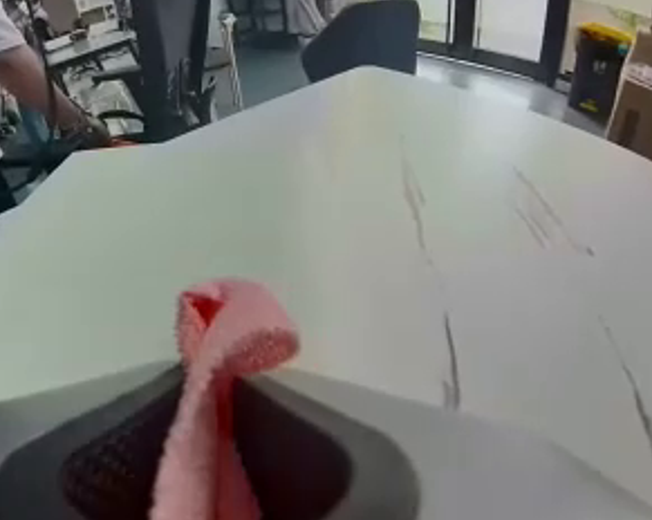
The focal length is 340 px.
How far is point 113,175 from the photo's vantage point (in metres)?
0.328

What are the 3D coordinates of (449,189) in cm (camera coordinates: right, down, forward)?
(11.3, -6.0, 31.2)

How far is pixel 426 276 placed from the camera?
0.808 ft

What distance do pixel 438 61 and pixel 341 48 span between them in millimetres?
2602

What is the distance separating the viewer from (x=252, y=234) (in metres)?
0.272

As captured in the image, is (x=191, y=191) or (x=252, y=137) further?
(x=252, y=137)

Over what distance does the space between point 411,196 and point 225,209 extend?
0.542 feet

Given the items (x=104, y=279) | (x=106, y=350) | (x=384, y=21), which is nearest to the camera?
(x=106, y=350)

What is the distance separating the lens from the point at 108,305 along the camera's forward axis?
21.5 cm

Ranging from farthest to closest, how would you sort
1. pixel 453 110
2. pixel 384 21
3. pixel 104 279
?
pixel 384 21, pixel 453 110, pixel 104 279

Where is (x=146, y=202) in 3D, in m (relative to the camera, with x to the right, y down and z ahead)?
(-0.173, -0.053, 0.295)

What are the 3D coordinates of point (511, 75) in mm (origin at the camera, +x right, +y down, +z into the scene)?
(1718, -1495, 2710)

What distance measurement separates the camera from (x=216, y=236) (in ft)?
0.881

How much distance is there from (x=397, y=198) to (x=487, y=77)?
123.69 inches

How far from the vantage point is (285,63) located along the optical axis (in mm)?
3073

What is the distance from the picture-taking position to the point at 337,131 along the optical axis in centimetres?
38.9

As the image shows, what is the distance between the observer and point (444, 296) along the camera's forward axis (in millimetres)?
235

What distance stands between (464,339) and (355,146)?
0.231 metres

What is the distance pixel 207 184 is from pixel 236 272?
124mm

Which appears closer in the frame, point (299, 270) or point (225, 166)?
point (299, 270)

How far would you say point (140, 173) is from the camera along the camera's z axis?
1.091ft

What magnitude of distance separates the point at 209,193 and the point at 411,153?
21.2cm

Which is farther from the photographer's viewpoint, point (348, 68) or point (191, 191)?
point (348, 68)
